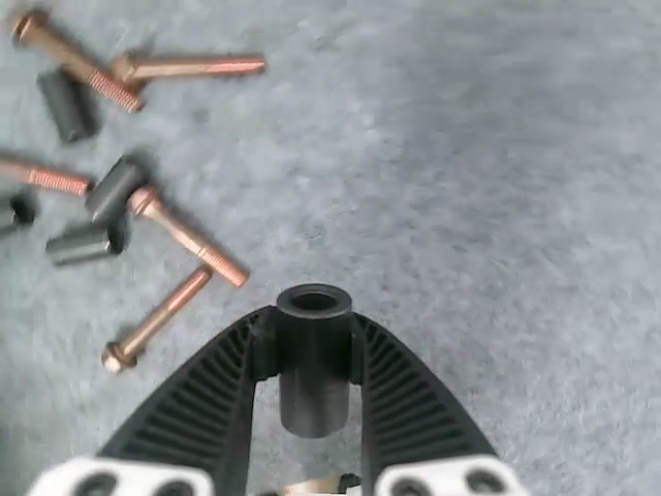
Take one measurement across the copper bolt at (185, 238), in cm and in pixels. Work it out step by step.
Actual size ≈ 7.3 cm
Edges: (136, 192), (236, 286)
Size in the image = √((236 − 136)² + (286 − 192)²) = 137 px
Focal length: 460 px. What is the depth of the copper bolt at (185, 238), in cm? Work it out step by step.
Depth = focal length × actual size / size in the image = 460 × 7.3 / 137 = 24.5 cm
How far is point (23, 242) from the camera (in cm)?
26.5
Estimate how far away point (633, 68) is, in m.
0.254
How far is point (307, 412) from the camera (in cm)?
12.9
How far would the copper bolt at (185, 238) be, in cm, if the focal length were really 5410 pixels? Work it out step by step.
Depth = focal length × actual size / size in the image = 5410 × 7.3 / 137 = 288.3 cm
